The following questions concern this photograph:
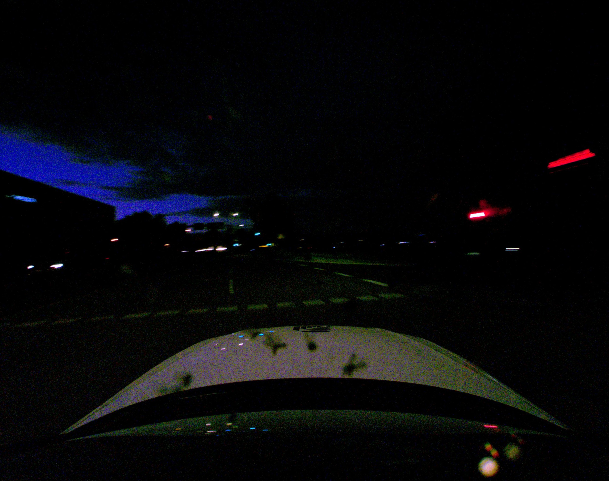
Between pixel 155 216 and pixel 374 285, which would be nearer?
pixel 374 285

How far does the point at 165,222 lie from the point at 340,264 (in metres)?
68.9

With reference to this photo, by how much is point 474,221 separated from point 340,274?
797 cm

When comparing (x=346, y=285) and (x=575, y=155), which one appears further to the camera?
(x=346, y=285)

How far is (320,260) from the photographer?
18381 millimetres

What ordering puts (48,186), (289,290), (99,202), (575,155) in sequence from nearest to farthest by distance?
(575,155) < (289,290) < (48,186) < (99,202)

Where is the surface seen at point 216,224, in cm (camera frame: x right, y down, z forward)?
(-2230, -347, 5505)

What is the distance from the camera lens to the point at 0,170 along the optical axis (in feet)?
123

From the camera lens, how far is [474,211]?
12350mm

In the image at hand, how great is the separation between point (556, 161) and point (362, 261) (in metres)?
11.7

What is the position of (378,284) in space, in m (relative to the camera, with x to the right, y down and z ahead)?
(2.33, 1.50, 7.65)

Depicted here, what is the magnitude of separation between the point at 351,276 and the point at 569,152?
7.11 meters

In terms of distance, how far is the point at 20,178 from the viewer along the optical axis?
4091 centimetres

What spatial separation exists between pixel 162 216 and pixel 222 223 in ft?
82.6

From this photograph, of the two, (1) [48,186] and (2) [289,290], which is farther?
(1) [48,186]

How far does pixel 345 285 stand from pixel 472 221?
9.09 meters

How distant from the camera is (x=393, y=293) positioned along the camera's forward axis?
6.38 metres

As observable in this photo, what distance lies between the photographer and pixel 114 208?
69.8 m

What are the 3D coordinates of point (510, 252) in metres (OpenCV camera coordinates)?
(12.58, 0.82, 14.18)

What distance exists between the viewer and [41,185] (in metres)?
45.2

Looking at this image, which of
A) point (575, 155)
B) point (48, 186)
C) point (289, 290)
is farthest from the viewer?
point (48, 186)

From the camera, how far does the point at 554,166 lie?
13.2 feet

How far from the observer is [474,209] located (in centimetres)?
1239
